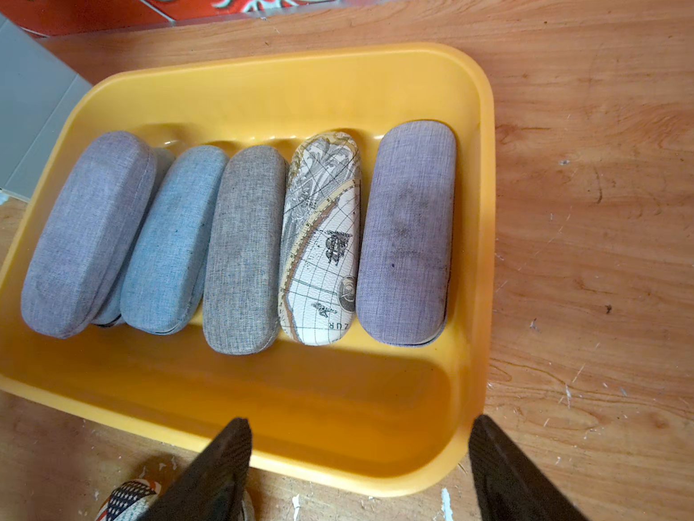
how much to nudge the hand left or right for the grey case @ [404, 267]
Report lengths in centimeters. right by 2.6 cm
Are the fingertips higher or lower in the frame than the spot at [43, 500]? higher
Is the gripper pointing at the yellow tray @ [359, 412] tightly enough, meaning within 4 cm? no
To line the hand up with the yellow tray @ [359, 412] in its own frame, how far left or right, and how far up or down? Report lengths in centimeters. left by 0.3 cm, down by 9.3 cm
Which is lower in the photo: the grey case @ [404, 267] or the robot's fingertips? the robot's fingertips
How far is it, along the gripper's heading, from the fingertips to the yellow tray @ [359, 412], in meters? about 0.082 m
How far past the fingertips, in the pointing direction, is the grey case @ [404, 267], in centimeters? about 11.2 cm
